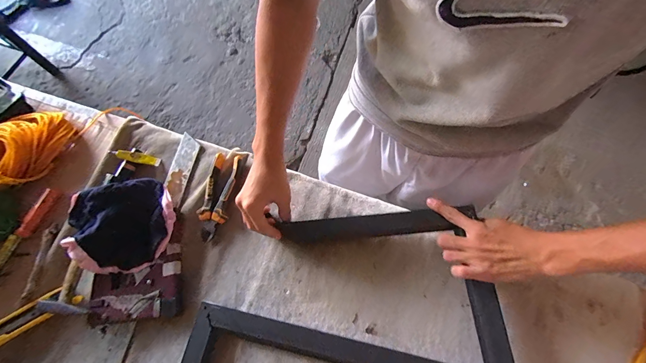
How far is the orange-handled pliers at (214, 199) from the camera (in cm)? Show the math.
Opposite edges: (236, 154), (208, 241)
Physical size across the line of sight ≈ 15.4 cm
Size in the image = √((236 − 208)² + (241 − 154)²) = 91 px
Focal length ≈ 300 px
Distance = focal length × physical size / size in the image = 300 × 15.4 / 91 = 50.8 cm
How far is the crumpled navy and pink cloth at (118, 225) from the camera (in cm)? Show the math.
Opposite edges: (67, 221), (175, 221)
Physical size across the line of sight ≈ 16.8 cm
Size in the image = 175 − 67 = 108 px
Distance = focal length × physical size / size in the image = 300 × 16.8 / 108 = 46.7 cm
